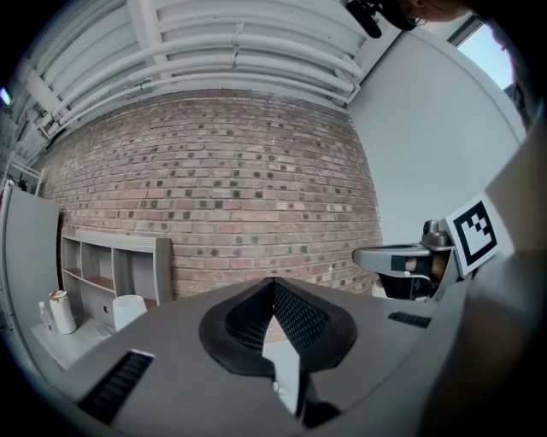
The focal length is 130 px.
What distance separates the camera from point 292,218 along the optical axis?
0.69 meters

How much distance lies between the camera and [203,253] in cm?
55.6

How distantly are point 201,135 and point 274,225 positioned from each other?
28.09 inches

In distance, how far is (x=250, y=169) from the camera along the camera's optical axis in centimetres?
68.5

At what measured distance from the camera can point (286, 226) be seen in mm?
670

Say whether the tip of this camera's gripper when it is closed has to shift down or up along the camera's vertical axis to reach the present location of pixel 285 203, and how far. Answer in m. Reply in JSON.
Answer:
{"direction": "up", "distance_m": 0.126}

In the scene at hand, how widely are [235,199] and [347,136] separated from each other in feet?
3.63

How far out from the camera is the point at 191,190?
1.950 feet

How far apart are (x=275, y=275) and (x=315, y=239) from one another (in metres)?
0.29

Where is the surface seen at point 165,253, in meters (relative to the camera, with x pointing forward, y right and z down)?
(0.465, -0.481, 0.165)

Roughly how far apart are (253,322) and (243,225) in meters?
0.57

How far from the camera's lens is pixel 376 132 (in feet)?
2.69

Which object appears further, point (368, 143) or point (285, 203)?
point (368, 143)

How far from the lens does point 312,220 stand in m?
0.71

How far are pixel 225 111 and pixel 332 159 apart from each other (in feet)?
2.77

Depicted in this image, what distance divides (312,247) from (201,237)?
22.58 inches

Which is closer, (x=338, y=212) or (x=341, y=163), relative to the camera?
(x=338, y=212)

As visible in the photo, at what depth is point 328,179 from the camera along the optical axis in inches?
31.14

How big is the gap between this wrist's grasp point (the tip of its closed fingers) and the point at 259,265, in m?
0.53

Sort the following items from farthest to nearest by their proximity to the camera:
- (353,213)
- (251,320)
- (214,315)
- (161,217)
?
(353,213) → (161,217) → (251,320) → (214,315)

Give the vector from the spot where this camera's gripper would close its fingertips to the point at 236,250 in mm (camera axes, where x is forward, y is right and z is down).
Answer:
(484, -185, 108)

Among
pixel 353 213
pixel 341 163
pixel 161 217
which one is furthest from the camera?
pixel 341 163

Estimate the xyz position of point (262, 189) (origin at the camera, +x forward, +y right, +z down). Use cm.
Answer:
(67.8, -5.6, -14.5)

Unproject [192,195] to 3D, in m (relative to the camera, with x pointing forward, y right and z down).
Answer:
(0.591, -0.410, -0.108)

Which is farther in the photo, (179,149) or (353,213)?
(353,213)

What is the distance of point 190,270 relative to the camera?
528mm

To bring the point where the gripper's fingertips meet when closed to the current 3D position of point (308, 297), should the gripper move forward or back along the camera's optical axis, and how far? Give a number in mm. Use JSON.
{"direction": "back", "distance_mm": 42}
